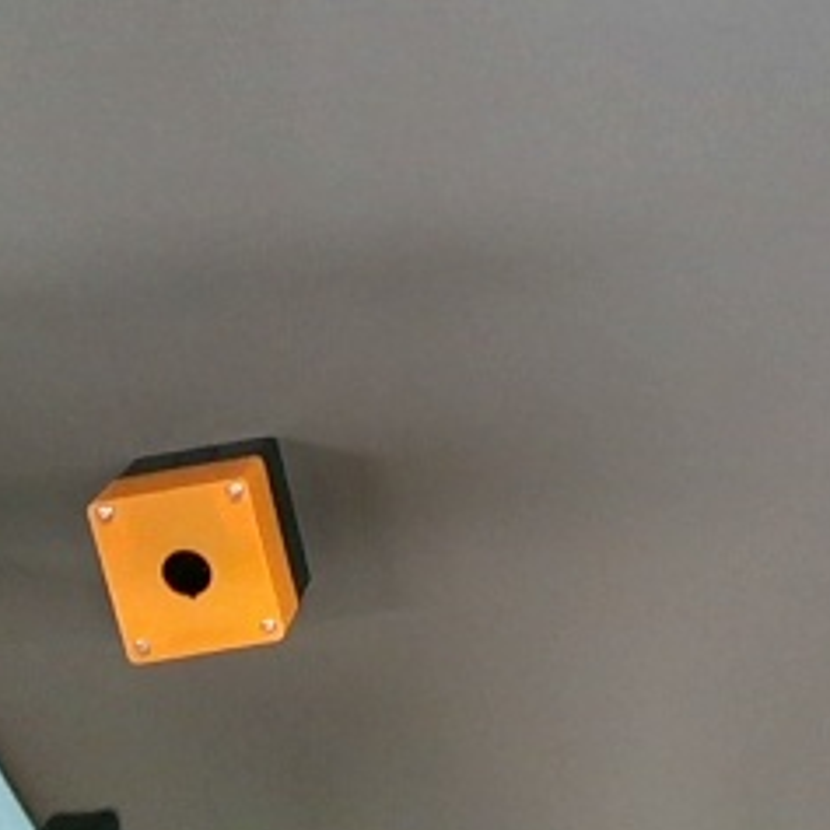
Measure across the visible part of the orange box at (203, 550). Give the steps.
True size ≈ 8.5 cm
Edges: (104, 567), (297, 535)
Size in pixels = √((297 - 104)² + (567 - 535)²) = 196 px
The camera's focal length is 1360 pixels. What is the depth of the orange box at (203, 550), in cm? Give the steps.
Depth = focal length · true size / size in pixels = 1360 · 8.5 / 196 = 59.0 cm
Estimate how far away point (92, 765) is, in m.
0.683
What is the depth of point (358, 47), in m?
0.604
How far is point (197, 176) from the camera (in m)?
0.615
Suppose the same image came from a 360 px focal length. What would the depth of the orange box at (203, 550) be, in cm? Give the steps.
Depth = focal length · true size / size in pixels = 360 · 8.5 / 196 = 15.6 cm
